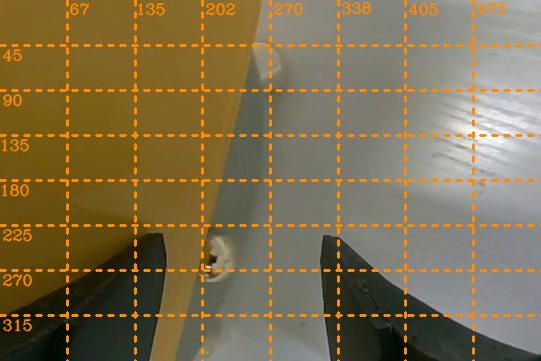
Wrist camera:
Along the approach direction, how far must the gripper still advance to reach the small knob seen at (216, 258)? roughly 0.039 m
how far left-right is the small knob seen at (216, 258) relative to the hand 0.014 m left
